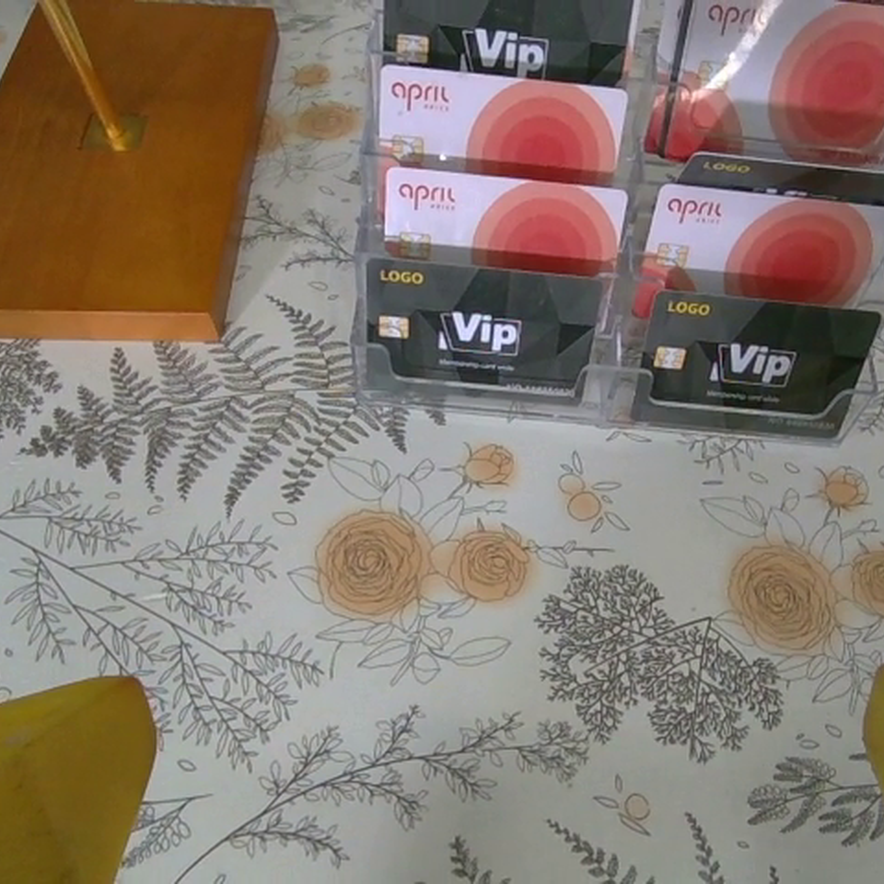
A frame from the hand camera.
gripper advance to level with the thin rectangular credit cards seen at x=507, y=225 ... 19.8 cm
